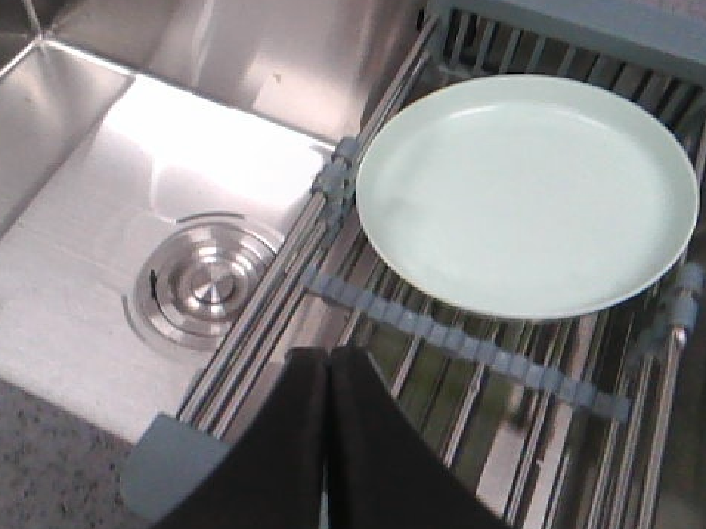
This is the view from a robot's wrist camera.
Q1. Tell me the distance from the viewpoint to the drying rack. (Unit: m) Number only.
A1. 0.374

Q2. Tell me the distance from the viewpoint to the plate. (Unit: m) Number only.
A2. 0.422

Q3. Check whether the width of the plate is under 0.4 m.
A3. yes

Q4. How far apart are the plate located at (525,197) and the drying rack located at (570,473) in real space, point to point, in m? Number only.
A4. 0.150

